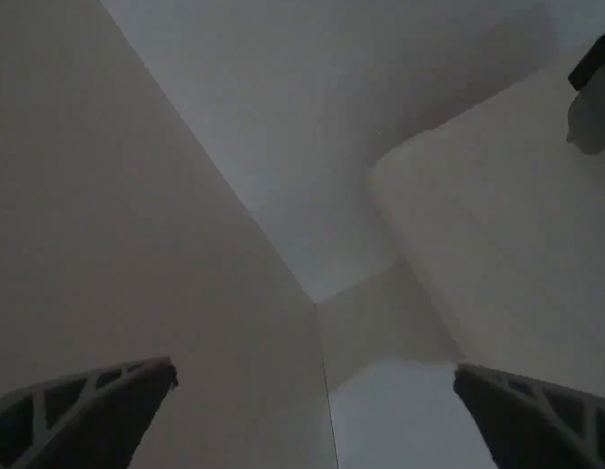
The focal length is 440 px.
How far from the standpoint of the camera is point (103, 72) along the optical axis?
1.347 feet

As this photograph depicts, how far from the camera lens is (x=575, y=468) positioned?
2.55 inches

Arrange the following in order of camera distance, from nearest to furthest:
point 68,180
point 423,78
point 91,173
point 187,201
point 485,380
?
point 485,380
point 68,180
point 91,173
point 187,201
point 423,78

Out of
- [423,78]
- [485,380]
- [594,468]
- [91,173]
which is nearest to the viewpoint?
[594,468]

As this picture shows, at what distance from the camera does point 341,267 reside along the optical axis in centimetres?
68.5

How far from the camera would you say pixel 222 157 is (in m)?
0.583

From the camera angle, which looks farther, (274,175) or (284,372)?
(274,175)

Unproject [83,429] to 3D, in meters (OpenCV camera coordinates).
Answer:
(-0.041, 0.036, 0.076)

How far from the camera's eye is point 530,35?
53.5cm

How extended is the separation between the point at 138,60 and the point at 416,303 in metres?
0.475

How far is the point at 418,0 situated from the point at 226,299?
41.7 cm

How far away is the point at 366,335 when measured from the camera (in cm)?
59.9

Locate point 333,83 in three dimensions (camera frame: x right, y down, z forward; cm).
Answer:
(4.0, -19.3, 54.9)

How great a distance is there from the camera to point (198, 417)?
289 mm

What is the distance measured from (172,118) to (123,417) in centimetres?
48.6

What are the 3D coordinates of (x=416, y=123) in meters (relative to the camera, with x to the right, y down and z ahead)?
(0.155, -0.152, 0.583)

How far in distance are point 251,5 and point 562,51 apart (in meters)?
0.415

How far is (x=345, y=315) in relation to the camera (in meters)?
0.655

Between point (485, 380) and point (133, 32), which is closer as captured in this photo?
point (485, 380)

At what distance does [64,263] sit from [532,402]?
0.248m

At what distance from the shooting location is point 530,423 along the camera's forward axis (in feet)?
0.256

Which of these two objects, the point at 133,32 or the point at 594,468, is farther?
the point at 133,32

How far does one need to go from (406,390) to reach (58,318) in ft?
1.284
